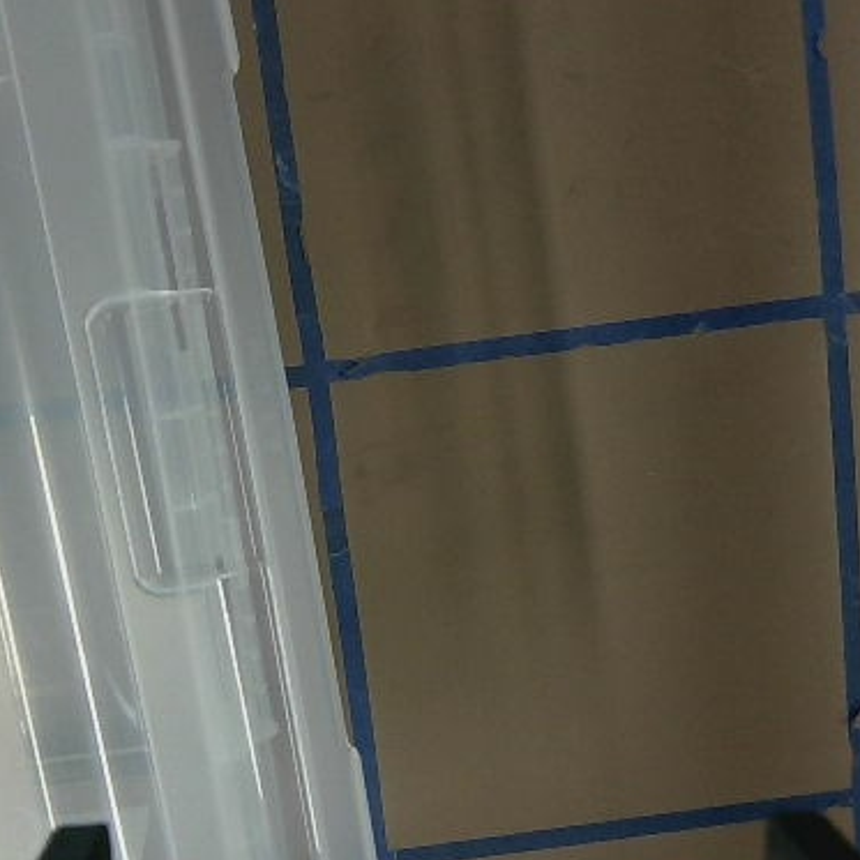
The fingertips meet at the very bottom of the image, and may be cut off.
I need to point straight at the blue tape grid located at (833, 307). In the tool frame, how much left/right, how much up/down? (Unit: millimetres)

206 millimetres right / 89 millimetres up

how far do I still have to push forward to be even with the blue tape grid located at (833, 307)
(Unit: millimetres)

341 millimetres

